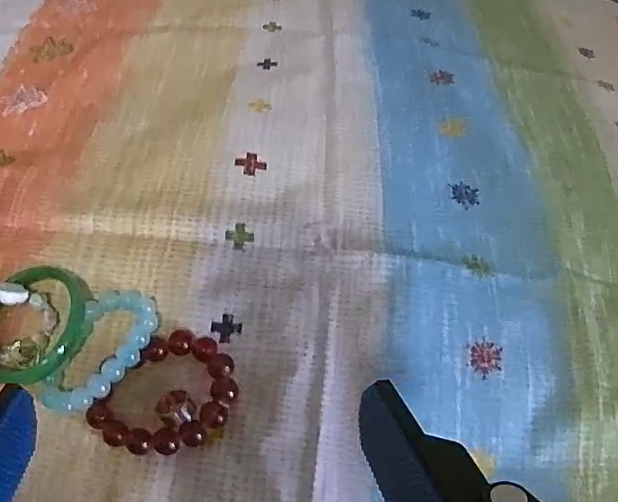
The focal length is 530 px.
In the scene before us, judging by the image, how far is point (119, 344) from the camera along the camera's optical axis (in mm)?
263

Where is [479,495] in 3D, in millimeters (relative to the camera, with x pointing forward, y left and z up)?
(78, -29, -39)

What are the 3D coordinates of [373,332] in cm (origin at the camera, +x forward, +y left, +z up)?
(27.9, -3.5, -4.3)

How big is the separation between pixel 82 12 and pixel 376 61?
0.28 m

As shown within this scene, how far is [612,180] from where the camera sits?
1.227ft

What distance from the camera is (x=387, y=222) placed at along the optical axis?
1.058ft

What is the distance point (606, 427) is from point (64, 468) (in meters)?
0.29

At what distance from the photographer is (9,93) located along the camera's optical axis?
0.37 metres

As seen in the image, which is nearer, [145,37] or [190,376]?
[190,376]

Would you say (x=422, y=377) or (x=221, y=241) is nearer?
(x=422, y=377)

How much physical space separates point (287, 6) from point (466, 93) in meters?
0.19

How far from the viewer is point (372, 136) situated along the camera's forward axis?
0.36 metres

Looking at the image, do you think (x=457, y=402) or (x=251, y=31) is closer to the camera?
(x=457, y=402)

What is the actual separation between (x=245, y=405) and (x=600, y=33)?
564mm

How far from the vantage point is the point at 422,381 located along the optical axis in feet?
0.87

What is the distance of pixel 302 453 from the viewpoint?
238mm

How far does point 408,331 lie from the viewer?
28.1cm
